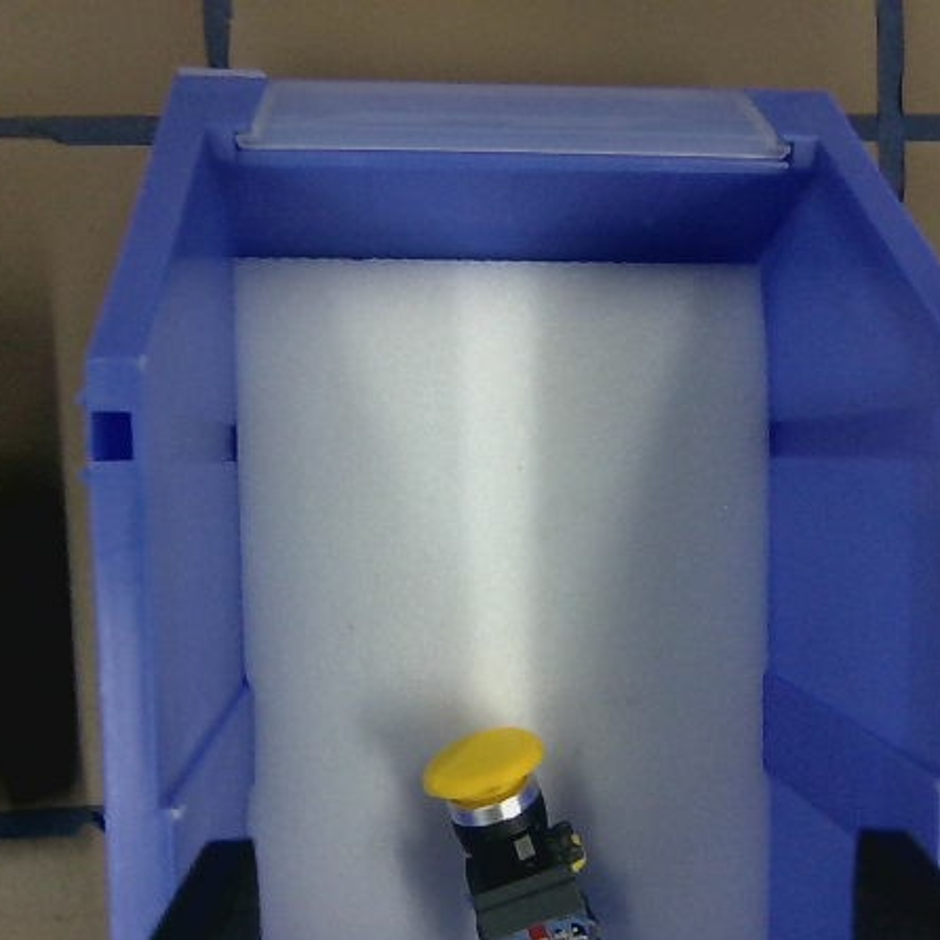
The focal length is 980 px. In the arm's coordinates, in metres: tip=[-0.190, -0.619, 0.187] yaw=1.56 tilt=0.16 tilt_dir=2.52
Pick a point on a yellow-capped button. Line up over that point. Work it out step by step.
Yellow-capped button: pixel (485, 768)
Where the gripper would land: (471, 689)
Gap right in the image ≈ 0.001 m
Gap up in the image ≈ -0.020 m
Image right, in the arm's axes = (cos(yaw), sin(yaw)) = (cos(1.56), sin(1.56)) = (0.011, 1.000)
Image up, in the arm's axes = (-sin(yaw), cos(yaw)) = (-1.000, 0.011)
Move = gap right × image right + gap up × image up = 0.001 × (0.011, 1.000) + (-0.020) × (-1.000, 0.011) = (0.020, 0.001) m
New position = tip + move = (-0.190, -0.619) + (0.020, 0.001) = (-0.170, -0.618) m
Distance to move = √(0.020² + 0.001²) = 0.02002 m
Lined up already (within 0.02 m)? 0.02002 ≥ 0.02, so no
